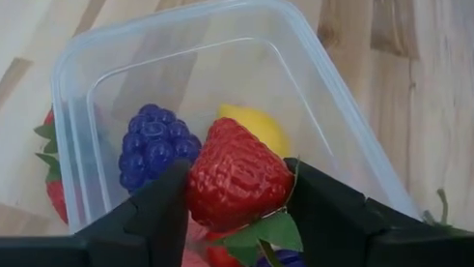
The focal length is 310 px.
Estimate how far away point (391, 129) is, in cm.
22.6
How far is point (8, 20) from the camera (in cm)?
25.6
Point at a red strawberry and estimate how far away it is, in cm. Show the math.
Pixel: (240, 177)
Edges: (215, 230), (259, 141)
Apparent span = √((259 − 215)² + (230 − 141)²) = 99 px
Physical span ≈ 2.9 cm
Distance = focal length × physical span ÷ apparent span = 310 × 2.9 ÷ 99 = 9.1 cm
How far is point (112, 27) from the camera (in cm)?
15.1
